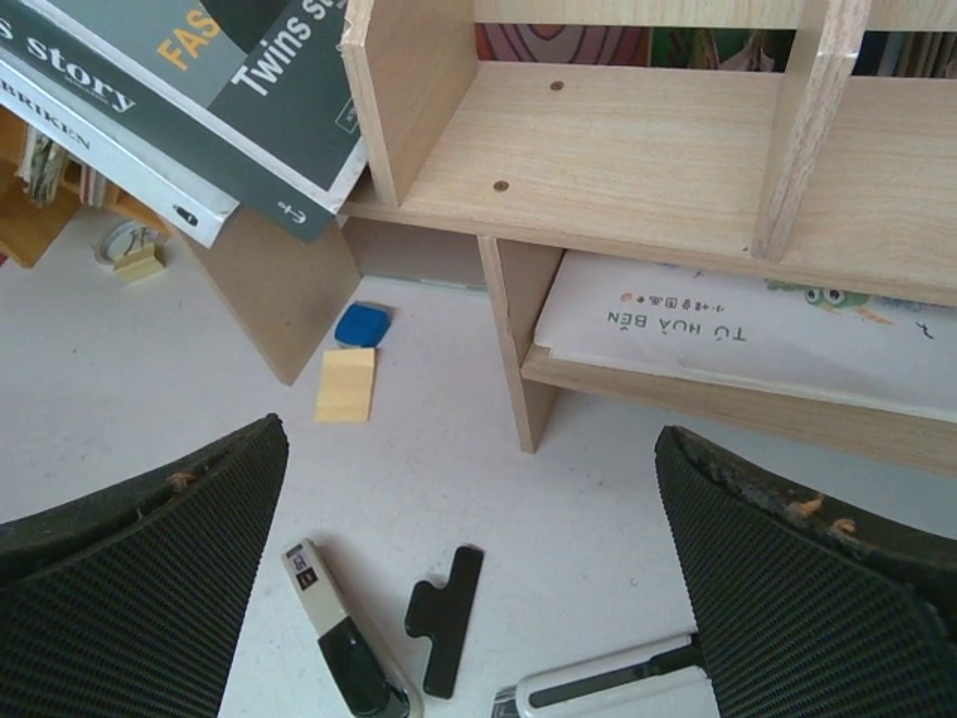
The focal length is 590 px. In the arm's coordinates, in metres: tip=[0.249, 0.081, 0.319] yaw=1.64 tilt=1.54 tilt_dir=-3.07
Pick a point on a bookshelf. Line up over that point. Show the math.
Bookshelf: at (805, 175)
Going straight down, the gripper lands at: (550, 673)
Error right in the picture: about 0.120 m
Error up in the picture: about 0.110 m
Picture right, in the arm's axes = (cos(yaw), sin(yaw)) = (cos(1.64), sin(1.64)) = (-0.069, 0.998)
Picture up, in the arm's axes = (-sin(yaw), cos(yaw)) = (-0.998, -0.069)
Move = error right * picture right + error up * picture up = 0.120 * (-0.069, 0.998) + 0.110 * (-0.998, -0.069) = (-0.118, 0.112) m
New position = tip + move = (0.249, 0.081) + (-0.118, 0.112) = (0.131, 0.193) m
Distance to move = sqrt((-0.118)^2 + 0.112^2) = 0.163 m
Lined up already (within 0.02 m)? 0.163 >= 0.02, so no
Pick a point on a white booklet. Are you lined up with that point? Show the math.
White booklet: at (812, 343)
Going straight down, the gripper lands at: (550, 673)
Error right in the picture: about 0.174 m
Error up in the picture: about 0.146 m
Picture right, in the arm's axes = (cos(yaw), sin(yaw)) = (cos(1.64), sin(1.64)) = (-0.069, 0.998)
Picture up, in the arm's axes = (-sin(yaw), cos(yaw)) = (-0.998, -0.069)
Move = error right * picture right + error up * picture up = 0.174 * (-0.069, 0.998) + 0.146 * (-0.998, -0.069) = (-0.158, 0.164) m
New position = tip + move = (0.249, 0.081) + (-0.158, 0.164) = (0.091, 0.245) m
Distance to move = sqrt((-0.158)^2 + 0.164^2) = 0.228 m
Lined up (within 0.02 m)? 0.228 >= 0.02, so no
